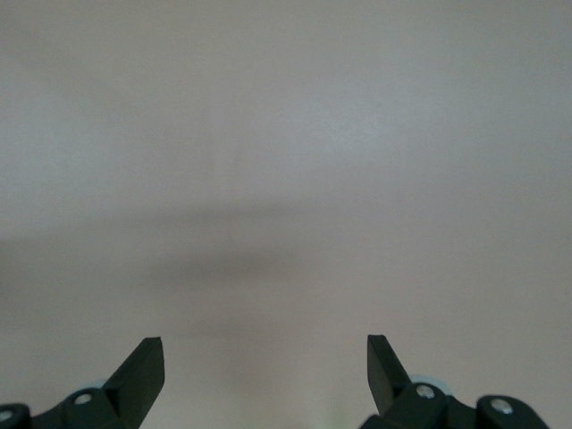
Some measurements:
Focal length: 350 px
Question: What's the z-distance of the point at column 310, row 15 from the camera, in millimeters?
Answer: 564 millimeters

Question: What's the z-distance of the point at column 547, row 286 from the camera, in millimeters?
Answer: 620 millimeters

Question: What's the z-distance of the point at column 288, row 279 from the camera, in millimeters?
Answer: 637 millimeters

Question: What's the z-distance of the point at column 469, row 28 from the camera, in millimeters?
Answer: 557 millimeters

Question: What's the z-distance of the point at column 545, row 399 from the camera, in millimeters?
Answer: 655 millimeters

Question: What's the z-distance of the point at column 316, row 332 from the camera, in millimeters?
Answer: 651 millimeters

